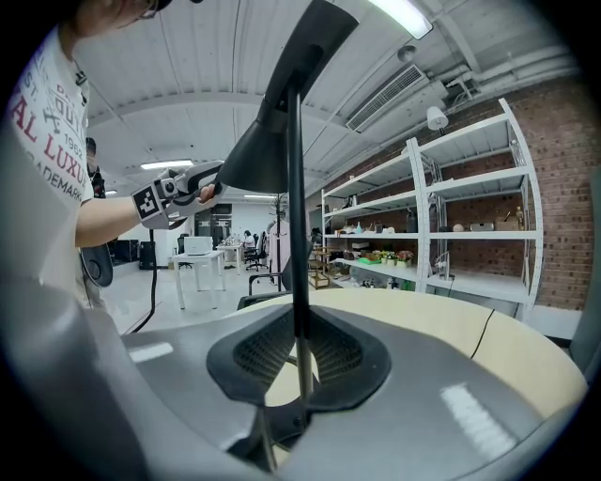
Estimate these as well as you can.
[request] Which of point [232, 286] and the upright stem at pixel [298, 189] is at the front, depth-wise?
[reply] The upright stem at pixel [298, 189]
[request] Depth to point [266, 248], please.
[reply] Around 13.7 feet
[request] distance from camera to point [432, 212]?
[reply] Around 4.2 feet
[request] Of point [300, 184] and point [346, 137], which lies nearer to the camera?
[reply] Point [300, 184]
[request] Depth estimate for point [367, 149], please.
[reply] Around 7.3 feet
[request] What's the camera depth reading for point [238, 116]?
[reply] Around 5.5 feet
[request] How long would a straight line from the upright stem at pixel [298, 189] to point [346, 137] be?
[reply] Around 9.9 feet
